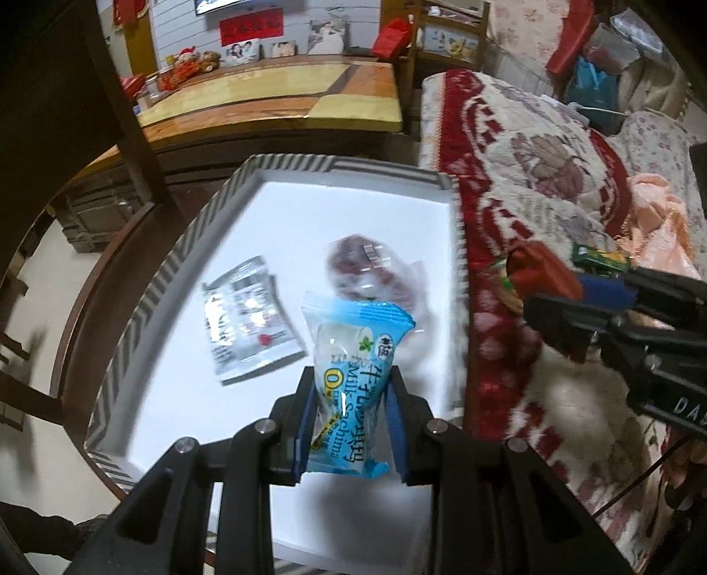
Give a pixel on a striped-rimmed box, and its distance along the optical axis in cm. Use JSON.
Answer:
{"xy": [146, 304], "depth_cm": 16.7}

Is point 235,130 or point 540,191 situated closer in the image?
point 540,191

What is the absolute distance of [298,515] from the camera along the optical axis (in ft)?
0.407

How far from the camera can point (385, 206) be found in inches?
10.34

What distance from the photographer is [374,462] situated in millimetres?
102

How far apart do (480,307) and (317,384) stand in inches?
7.13

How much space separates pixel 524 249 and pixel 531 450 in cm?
9.0

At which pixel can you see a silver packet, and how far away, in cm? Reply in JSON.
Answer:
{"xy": [247, 318], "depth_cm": 17.4}

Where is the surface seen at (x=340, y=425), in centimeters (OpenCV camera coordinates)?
(-0.3, 4.4, 9.1)

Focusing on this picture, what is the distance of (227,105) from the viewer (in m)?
0.467

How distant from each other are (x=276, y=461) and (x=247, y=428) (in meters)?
0.015

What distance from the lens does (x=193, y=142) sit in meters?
0.427

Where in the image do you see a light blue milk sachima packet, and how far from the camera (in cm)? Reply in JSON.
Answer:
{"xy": [348, 349], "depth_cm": 10.4}

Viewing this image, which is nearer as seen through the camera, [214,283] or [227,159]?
[214,283]

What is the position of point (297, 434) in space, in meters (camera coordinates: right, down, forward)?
(-0.016, 0.041, 0.077)

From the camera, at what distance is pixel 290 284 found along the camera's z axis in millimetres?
212

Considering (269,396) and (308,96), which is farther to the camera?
(308,96)

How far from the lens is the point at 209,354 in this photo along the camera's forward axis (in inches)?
7.05

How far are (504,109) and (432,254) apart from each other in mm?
394

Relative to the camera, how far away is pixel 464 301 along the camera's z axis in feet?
0.520
